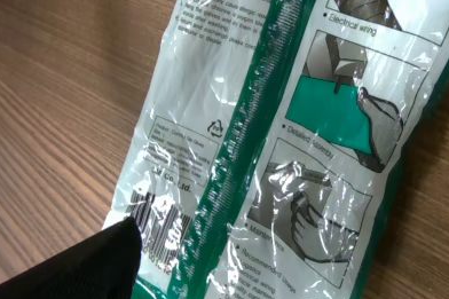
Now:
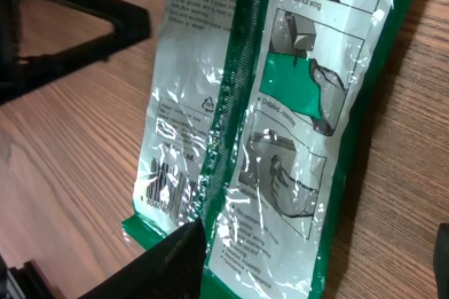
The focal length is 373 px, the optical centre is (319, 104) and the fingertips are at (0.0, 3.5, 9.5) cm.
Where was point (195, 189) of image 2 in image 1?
[188, 225]
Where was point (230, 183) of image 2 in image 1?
[236, 220]
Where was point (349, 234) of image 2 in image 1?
[379, 281]
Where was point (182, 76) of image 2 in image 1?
[187, 94]
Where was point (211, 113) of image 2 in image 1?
[218, 139]
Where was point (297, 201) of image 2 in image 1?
[329, 244]
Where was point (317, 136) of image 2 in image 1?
[364, 172]
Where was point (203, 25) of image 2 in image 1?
[220, 40]
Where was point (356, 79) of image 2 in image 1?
[415, 112]
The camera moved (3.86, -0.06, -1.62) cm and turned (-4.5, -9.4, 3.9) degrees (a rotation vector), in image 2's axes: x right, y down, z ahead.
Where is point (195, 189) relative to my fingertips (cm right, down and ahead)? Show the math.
In image 1: (188, 225)
Lens distortion: small
Corrected for the turn = (188, 225) rotated by (4.5, 9.4, -3.9) degrees = (263, 195)
Shift in x = 263 - 195 = 68 px
Pixels from centre = 263 - 319 = -56 px
Depth = (focal length · move right - pixels from centre · move ahead) / shift = (373 · 3.86 - (-56) · (-1.62)) / 68 = (1439.78 - 90.72) / 68 = 1349.06 / 68 = 19.8 cm
Right of the camera = (x - centre x) · depth / focal length = (195 - 319) · 19.8 / 373 = -6.6 cm
Down from the camera = (y - centre y) · depth / focal length = (189 - 104) · 19.8 / 373 = 4.5 cm
Offset = (right, down, depth) - fingertips = (-6.6, 4.5, 19.8) - (0.0, 3.5, 9.5) = (-6.6, 1.0, 10.3) cm
Is that point where the fingertips would close? no
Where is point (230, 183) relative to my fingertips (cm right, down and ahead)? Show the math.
In image 1: (236, 220)
Lens distortion: small
Corrected for the turn = (236, 220) rotated by (4.5, 9.4, -3.9) degrees = (306, 190)
Shift in x = 306 - 230 = 76 px
Pixels from centre = 306 - 319 = -13 px
Depth = (focal length · move right - pixels from centre · move ahead) / shift = (373 · 3.86 - (-13) · (-1.62)) / 76 = (1439.78 - 21.06) / 76 = 1418.72 / 76 = 18.7 cm
Right of the camera = (x - centre x) · depth / focal length = (230 - 319) · 18.7 / 373 = -4.5 cm
Down from the camera = (y - centre y) · depth / focal length = (183 - 104) · 18.7 / 373 = 4.0 cm
Offset = (right, down, depth) - fingertips = (-4.5, 4.0, 18.7) - (0.0, 3.5, 9.5) = (-4.5, 0.5, 9.2) cm
Is that point where the fingertips would close? no
